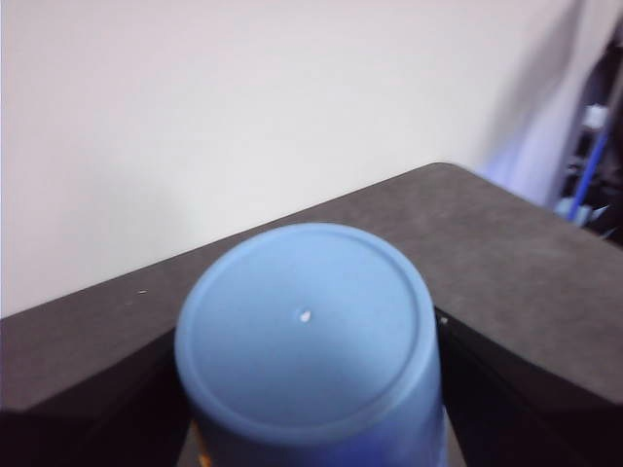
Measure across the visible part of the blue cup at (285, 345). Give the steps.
True size: about 5.5 cm
Opposite edges: (175, 345), (436, 345)
Apparent size = 436 - 175 = 261 px
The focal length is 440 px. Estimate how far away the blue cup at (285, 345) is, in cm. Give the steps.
Depth = focal length * true size / apparent size = 440 * 5.5 / 261 = 9.3 cm
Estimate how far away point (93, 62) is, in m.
0.55
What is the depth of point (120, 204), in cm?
66.5
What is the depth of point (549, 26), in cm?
100.0
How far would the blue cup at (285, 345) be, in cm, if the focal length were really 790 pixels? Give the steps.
Depth = focal length * true size / apparent size = 790 * 5.5 / 261 = 16.6 cm
